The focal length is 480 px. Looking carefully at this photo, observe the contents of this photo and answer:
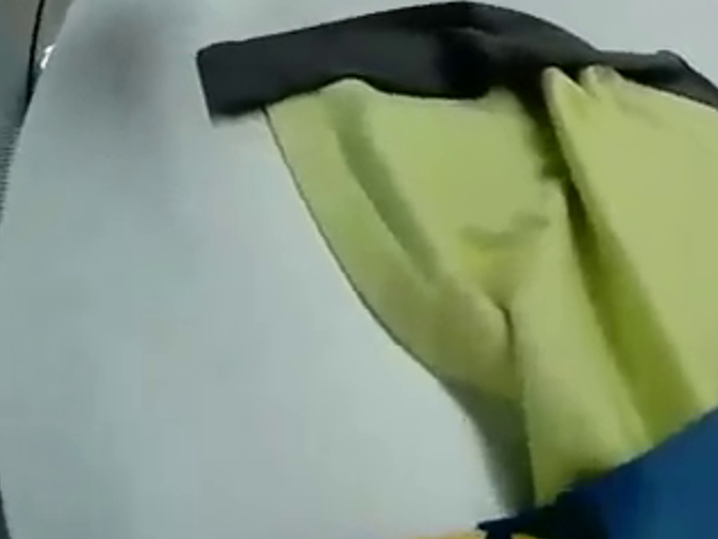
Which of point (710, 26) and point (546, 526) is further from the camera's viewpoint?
point (710, 26)

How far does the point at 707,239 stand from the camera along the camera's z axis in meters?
0.175

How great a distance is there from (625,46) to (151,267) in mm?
396

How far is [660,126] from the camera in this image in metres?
0.234

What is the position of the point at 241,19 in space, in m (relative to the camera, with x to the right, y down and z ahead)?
(-0.090, -0.169, 0.292)

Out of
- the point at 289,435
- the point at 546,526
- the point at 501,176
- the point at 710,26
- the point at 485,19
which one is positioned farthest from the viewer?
the point at 710,26

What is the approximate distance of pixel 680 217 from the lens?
182mm

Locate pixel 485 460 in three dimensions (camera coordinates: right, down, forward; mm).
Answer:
(33, 53, 122)

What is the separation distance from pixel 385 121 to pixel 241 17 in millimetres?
171

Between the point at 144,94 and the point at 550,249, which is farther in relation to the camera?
the point at 144,94

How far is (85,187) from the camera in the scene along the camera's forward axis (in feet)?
0.604

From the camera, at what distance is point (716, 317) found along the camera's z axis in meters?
0.146

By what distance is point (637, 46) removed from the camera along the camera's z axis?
34.4 centimetres

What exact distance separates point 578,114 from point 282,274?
156mm

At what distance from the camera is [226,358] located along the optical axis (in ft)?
0.458

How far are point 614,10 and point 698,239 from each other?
37.9 centimetres

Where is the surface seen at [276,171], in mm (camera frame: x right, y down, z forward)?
(-35, -39, 192)

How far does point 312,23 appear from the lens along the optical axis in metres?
0.290

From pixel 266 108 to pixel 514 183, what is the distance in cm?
12.1

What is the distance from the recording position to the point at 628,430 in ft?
0.388

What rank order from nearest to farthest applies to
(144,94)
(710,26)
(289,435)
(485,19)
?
(289,435)
(144,94)
(485,19)
(710,26)

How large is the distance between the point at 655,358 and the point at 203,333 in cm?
14.5
